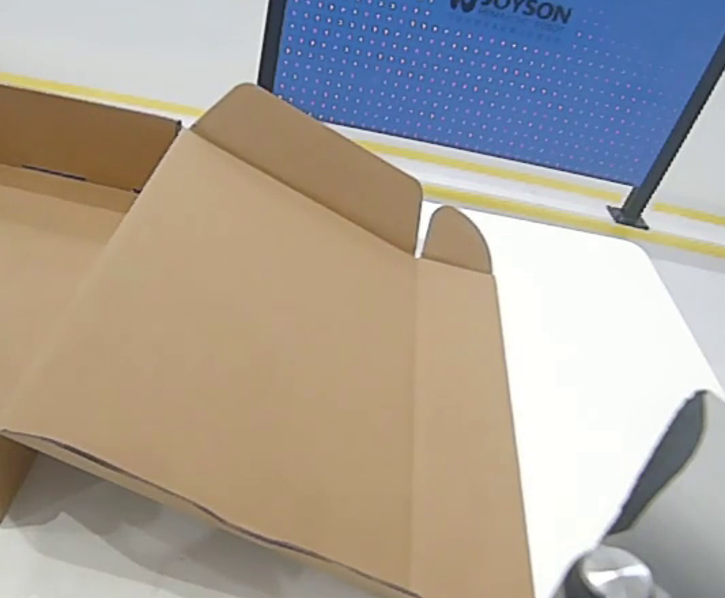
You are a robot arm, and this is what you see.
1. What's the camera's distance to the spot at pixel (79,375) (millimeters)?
About 276 millimeters.
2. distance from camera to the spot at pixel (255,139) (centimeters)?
About 50.3 centimeters.
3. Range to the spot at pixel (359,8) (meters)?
About 2.329 meters.
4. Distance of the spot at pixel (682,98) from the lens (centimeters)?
About 250.2 centimeters.
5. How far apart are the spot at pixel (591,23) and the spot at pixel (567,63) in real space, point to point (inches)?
About 5.3 inches.
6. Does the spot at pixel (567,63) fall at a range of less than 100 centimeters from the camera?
Nope.
